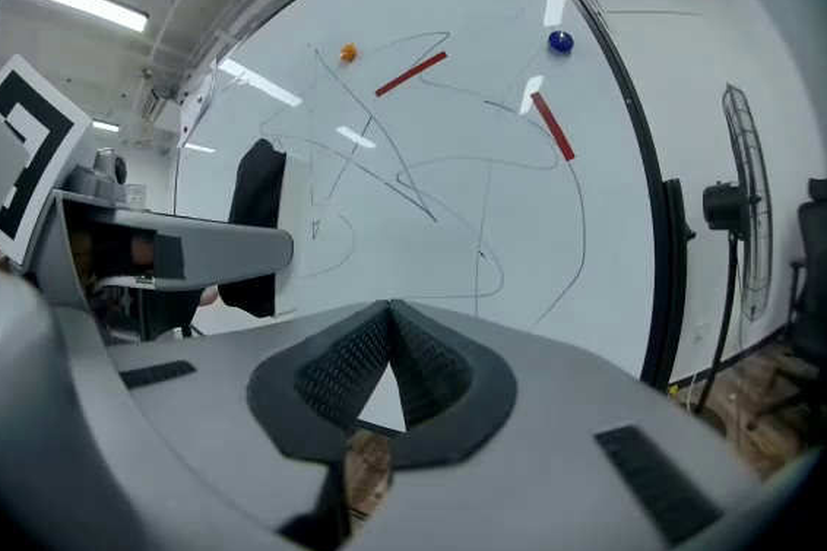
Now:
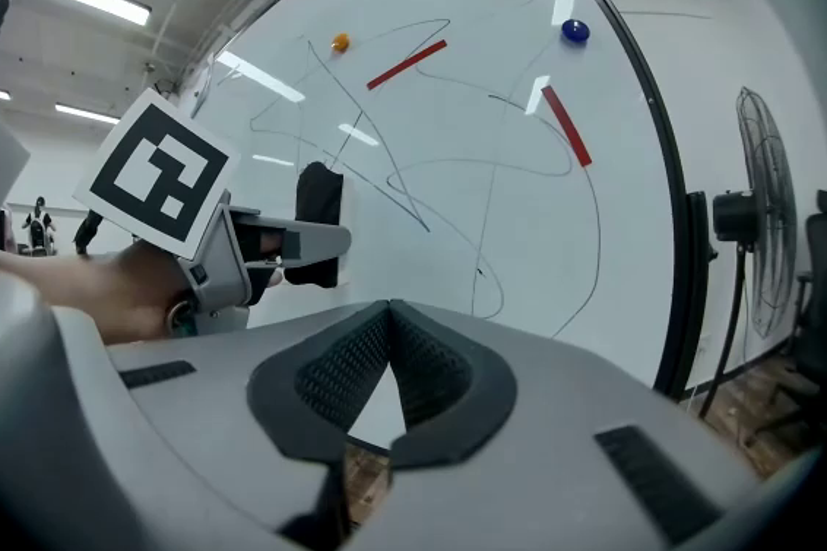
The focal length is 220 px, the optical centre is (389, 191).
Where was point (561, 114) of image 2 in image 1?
[548, 116]
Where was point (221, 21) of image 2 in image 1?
[218, 26]
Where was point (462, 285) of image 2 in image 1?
[466, 266]
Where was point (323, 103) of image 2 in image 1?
[333, 108]
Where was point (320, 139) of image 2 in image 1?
[332, 142]
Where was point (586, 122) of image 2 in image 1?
[570, 122]
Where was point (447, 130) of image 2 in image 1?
[449, 132]
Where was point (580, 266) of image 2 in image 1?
[568, 246]
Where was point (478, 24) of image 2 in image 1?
[474, 36]
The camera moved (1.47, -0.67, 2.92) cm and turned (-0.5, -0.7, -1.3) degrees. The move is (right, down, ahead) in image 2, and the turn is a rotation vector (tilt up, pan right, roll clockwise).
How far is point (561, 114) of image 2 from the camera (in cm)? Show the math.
In image 1: (548, 116)
Lens distortion: too large to triangulate
Depth by eye ≈ 16.3 cm
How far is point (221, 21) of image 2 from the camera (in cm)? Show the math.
In image 1: (218, 26)
Lens distortion: too large to triangulate
Depth by eye ≈ 146.3 cm
